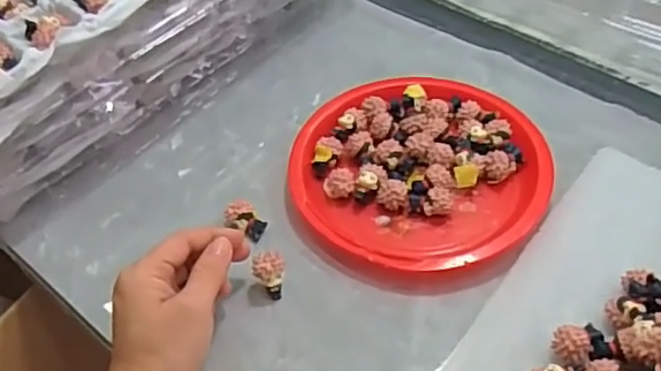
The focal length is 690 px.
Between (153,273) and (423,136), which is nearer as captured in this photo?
(153,273)

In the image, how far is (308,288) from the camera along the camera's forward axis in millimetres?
454

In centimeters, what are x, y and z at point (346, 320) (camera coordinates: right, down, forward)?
(1.0, 8.5, 43.3)

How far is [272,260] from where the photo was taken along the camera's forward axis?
17.09 inches

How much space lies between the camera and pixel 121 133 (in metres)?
0.515

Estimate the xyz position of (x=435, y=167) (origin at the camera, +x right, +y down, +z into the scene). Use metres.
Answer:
(0.076, -0.013, 0.492)

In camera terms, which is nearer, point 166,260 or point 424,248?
point 166,260

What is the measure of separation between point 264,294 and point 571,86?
31.3 centimetres

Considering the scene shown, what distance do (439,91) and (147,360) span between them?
30.8 centimetres

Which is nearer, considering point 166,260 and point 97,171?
point 166,260

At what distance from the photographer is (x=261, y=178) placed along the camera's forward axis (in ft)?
1.713

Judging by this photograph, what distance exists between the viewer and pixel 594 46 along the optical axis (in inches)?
23.62

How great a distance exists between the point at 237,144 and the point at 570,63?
29.5 cm

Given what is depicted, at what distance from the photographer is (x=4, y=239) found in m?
0.492

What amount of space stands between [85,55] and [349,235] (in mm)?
223

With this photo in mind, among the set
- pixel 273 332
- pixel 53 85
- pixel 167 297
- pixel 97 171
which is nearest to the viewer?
pixel 167 297

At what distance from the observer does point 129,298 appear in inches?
14.78

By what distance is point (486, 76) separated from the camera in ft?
1.919

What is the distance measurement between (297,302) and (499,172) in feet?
0.562

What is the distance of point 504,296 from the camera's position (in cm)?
42.6

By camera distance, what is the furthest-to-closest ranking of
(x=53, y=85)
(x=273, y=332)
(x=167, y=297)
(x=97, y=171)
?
(x=97, y=171) → (x=53, y=85) → (x=273, y=332) → (x=167, y=297)

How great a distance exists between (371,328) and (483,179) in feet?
0.471

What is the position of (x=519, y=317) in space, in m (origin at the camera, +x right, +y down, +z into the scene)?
(0.115, 0.080, 0.416)
